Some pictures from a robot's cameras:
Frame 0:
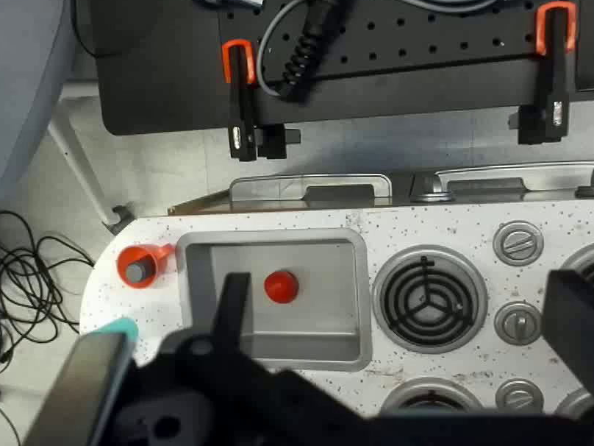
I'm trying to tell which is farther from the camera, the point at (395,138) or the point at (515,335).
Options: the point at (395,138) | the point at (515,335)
the point at (395,138)
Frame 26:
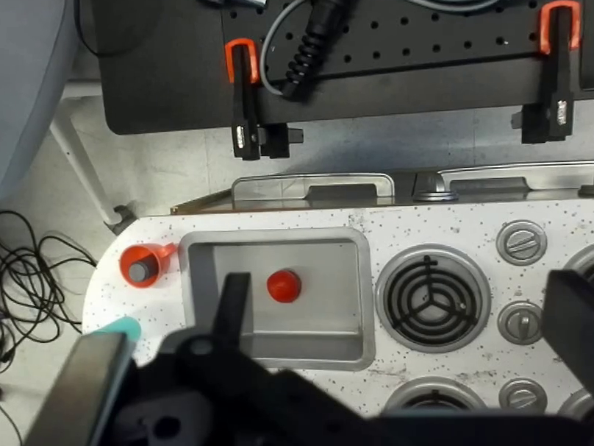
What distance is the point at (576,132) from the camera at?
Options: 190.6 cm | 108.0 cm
108.0 cm
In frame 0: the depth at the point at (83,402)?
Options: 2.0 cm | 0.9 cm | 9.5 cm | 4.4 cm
9.5 cm
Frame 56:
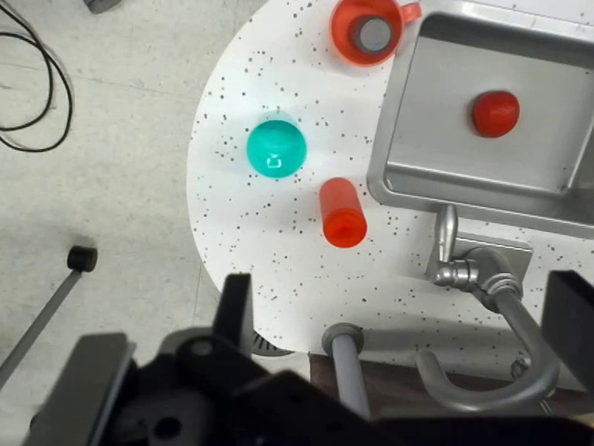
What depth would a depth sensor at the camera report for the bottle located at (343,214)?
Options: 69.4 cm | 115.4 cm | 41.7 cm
41.7 cm
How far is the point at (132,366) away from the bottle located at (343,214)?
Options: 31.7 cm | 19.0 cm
31.7 cm
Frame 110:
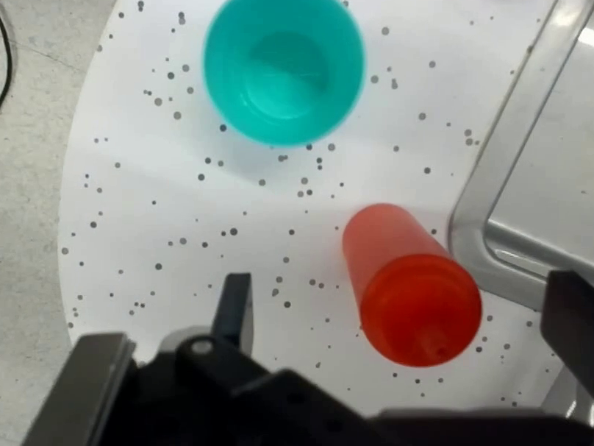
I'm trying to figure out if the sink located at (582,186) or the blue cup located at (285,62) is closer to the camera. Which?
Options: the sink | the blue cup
the blue cup
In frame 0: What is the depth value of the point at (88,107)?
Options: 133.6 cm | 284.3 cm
133.6 cm
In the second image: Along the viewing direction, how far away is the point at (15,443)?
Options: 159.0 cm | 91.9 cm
159.0 cm
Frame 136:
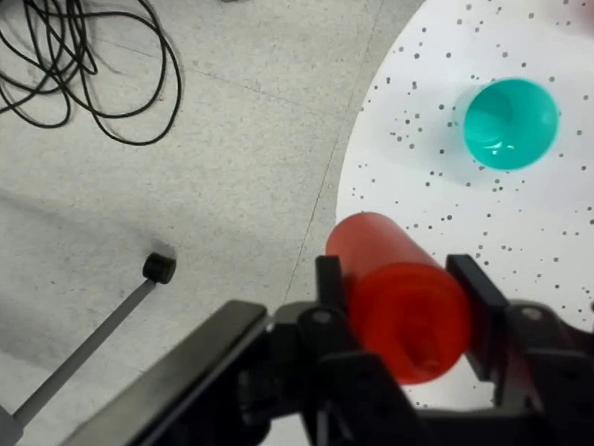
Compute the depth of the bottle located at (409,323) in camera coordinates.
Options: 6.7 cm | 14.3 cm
14.3 cm
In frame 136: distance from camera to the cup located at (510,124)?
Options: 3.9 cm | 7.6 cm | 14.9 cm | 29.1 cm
29.1 cm
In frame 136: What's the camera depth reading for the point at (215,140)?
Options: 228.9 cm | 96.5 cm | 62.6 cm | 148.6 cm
96.5 cm
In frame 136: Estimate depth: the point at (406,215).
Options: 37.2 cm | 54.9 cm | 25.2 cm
37.2 cm
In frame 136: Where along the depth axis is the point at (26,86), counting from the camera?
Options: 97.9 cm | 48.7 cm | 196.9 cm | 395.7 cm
97.9 cm
